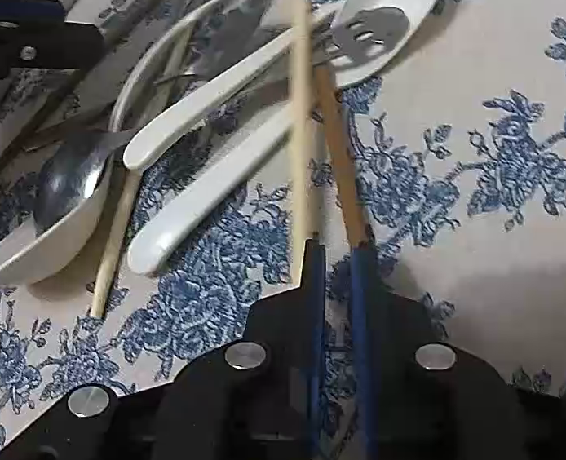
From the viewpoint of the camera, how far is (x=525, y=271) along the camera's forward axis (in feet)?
0.413

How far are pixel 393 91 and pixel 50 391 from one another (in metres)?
0.162

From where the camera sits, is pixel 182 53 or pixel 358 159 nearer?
pixel 358 159

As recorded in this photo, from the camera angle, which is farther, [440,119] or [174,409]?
[440,119]

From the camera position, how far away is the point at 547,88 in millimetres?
144

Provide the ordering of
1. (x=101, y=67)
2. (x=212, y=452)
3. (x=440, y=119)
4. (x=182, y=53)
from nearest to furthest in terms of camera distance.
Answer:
(x=212, y=452) < (x=440, y=119) < (x=182, y=53) < (x=101, y=67)

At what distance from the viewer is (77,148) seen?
17.2 cm

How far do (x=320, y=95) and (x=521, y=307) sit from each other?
0.097m

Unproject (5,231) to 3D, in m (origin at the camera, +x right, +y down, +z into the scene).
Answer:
(-0.126, 0.006, 0.205)

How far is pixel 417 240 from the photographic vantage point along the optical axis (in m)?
0.141

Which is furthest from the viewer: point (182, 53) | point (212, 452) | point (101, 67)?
point (101, 67)

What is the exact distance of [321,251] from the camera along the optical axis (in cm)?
12.3

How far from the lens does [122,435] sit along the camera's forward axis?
74mm

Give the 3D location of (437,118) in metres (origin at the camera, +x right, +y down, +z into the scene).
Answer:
(0.050, -0.035, 0.154)

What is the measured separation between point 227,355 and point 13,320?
139mm

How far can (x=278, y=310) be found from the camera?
10.1cm

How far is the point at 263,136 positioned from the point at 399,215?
5.5 centimetres

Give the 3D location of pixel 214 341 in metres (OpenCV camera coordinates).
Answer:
(-0.021, 0.034, 0.150)

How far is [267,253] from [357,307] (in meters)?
0.057

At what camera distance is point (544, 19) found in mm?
154

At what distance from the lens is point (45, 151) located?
8.55 inches

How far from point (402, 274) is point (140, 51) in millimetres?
164

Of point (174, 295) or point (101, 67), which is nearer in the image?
point (174, 295)
